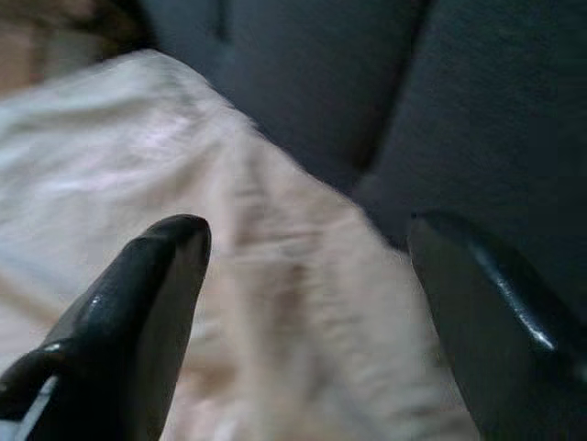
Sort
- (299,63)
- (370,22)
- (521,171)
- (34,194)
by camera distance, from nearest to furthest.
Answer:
(521,171) → (370,22) → (299,63) → (34,194)

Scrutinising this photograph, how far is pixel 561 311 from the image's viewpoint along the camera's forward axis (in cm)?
5.9

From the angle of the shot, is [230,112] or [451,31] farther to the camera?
[230,112]

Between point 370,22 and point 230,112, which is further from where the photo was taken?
point 230,112

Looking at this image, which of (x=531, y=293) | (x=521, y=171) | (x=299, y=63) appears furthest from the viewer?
(x=299, y=63)

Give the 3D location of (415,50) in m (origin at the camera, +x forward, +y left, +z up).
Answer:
(0.209, -0.070, 0.094)

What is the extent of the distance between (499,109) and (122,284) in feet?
0.59

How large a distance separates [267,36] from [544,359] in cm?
31.8

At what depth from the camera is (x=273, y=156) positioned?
34.0 centimetres

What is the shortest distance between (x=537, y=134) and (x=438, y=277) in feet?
0.39

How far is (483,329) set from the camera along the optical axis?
0.229 ft

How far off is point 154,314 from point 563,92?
17.4 cm

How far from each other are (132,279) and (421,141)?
19.5 cm

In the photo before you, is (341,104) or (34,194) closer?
(341,104)

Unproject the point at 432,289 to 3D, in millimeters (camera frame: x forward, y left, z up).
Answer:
(91, -35, -18)

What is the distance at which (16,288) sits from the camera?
25.9 centimetres

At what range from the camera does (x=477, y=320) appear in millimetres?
72

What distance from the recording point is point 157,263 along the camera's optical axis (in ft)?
0.22

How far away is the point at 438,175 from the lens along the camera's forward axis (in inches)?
8.43

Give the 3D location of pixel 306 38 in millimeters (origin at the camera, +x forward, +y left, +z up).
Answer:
(276, -11, 133)

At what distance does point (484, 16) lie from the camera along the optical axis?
16.8cm

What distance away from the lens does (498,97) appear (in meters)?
0.17
